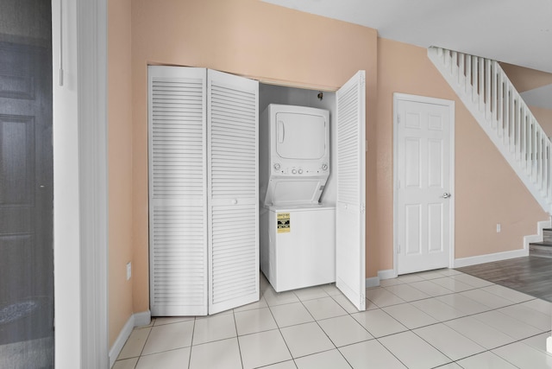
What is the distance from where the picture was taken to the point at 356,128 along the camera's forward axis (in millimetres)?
2074

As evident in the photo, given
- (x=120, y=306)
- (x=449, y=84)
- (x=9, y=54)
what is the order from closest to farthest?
(x=9, y=54), (x=120, y=306), (x=449, y=84)

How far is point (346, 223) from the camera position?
2.30 m

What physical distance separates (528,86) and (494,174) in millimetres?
2194

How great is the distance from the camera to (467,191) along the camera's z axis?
3.21m

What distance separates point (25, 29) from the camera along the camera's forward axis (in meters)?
1.02

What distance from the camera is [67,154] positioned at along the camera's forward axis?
1146 mm

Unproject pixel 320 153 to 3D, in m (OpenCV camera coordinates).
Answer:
(0.51, -0.36, 2.60)

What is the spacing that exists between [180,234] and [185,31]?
1.77m

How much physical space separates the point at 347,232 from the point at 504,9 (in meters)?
2.75

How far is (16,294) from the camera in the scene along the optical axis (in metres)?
0.99

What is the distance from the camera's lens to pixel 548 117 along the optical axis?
5117mm

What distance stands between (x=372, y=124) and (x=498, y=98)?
8.64ft

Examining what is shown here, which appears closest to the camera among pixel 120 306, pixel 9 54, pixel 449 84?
pixel 9 54

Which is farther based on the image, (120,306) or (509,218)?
(509,218)

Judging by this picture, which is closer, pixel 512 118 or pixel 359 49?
pixel 359 49

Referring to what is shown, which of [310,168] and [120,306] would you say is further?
[310,168]

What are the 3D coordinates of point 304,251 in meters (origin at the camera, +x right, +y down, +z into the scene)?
(0.30, 0.72, 2.44)

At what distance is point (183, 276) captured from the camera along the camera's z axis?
196 cm

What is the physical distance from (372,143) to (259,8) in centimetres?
181

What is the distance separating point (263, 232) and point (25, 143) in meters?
2.16

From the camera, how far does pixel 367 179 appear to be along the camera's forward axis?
2562 mm

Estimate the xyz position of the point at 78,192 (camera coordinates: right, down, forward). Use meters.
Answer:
(-1.02, 0.04, 1.16)
